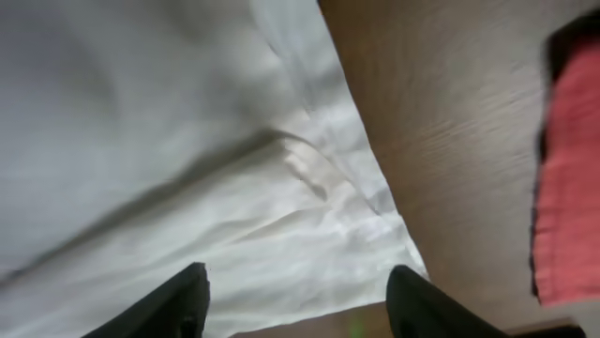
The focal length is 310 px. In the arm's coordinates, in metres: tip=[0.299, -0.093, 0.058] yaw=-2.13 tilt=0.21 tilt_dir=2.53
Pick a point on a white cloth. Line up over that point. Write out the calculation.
White cloth: at (184, 145)
Spot straight below the gripper: (299, 155)
Error right in the image: about -0.056 m
Error up in the image: about 0.005 m
Image right, in the arm's axes = (cos(yaw), sin(yaw)) = (cos(-2.13), sin(-2.13)) = (-0.531, -0.848)
Image up, in the arm's axes = (-sin(yaw), cos(yaw)) = (0.848, -0.531)
Move = error right * image right + error up * image up = -0.056 * (-0.531, -0.848) + 0.005 * (0.848, -0.531) = (0.034, 0.045) m
Target = tip + move = (0.299, -0.093) + (0.034, 0.045) = (0.333, -0.048) m
Distance to move = sqrt(0.034^2 + 0.045^2) = 0.056 m
Lined up before the move (within 0.02 m)? 0.056 >= 0.02, so no
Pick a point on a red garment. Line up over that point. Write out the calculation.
Red garment: at (567, 224)
Spot straight below the gripper: (299, 155)
Error right in the image: about 0.153 m
Error up in the image: about -0.043 m
Image right, in the arm's axes = (cos(yaw), sin(yaw)) = (cos(-2.13), sin(-2.13)) = (-0.531, -0.848)
Image up, in the arm's axes = (-sin(yaw), cos(yaw)) = (0.848, -0.531)
Move = error right * image right + error up * image up = 0.153 * (-0.531, -0.848) + (-0.043) * (0.848, -0.531) = (-0.118, -0.107) m
Target = tip + move = (0.299, -0.093) + (-0.118, -0.107) = (0.181, -0.200) m
Distance to move = sqrt((-0.118)^2 + (-0.107)^2) = 0.159 m
Lined up before the move (within 0.02 m)? 0.159 >= 0.02, so no
